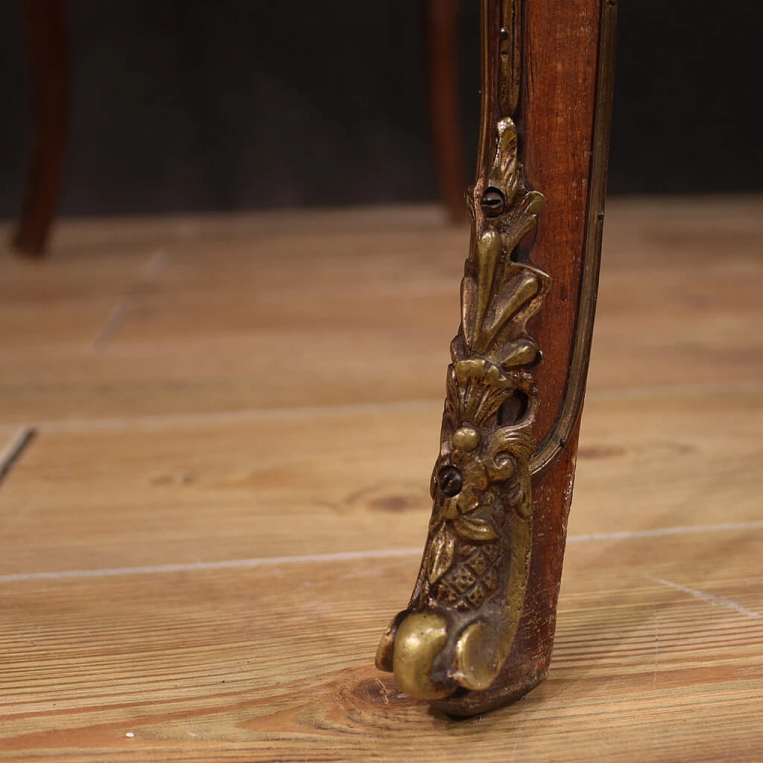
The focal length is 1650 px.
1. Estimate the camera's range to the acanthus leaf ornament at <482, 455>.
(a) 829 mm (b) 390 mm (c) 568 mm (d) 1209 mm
(b) 390 mm
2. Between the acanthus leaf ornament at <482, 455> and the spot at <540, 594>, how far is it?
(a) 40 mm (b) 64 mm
(a) 40 mm
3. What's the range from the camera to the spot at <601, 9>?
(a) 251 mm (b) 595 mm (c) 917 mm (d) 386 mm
(d) 386 mm
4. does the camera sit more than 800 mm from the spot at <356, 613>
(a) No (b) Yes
(a) No
